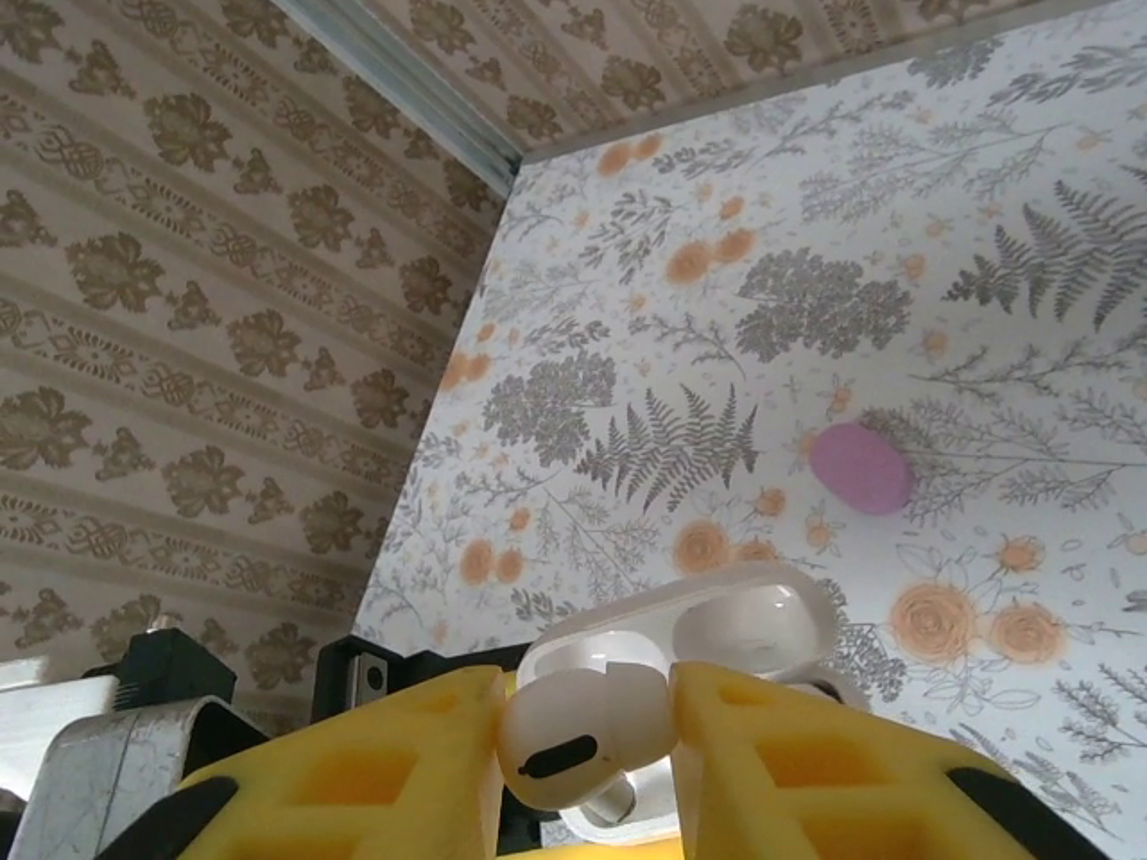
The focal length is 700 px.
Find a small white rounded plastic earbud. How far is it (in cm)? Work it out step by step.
Pixel: (579, 726)
Edges: (587, 670), (587, 799)
Span in the image = 799 - 670 = 129 px
Real span ~ 1.5 cm
Distance from the camera = focal length * real span / span in the image = 700 * 1.5 / 129 = 8.1 cm
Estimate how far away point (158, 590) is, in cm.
62.1
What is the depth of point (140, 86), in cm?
58.3
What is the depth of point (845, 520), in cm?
41.1
